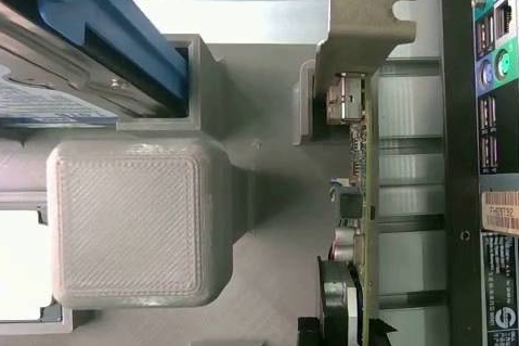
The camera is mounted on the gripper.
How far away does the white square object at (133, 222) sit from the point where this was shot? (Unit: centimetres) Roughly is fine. 7 cm
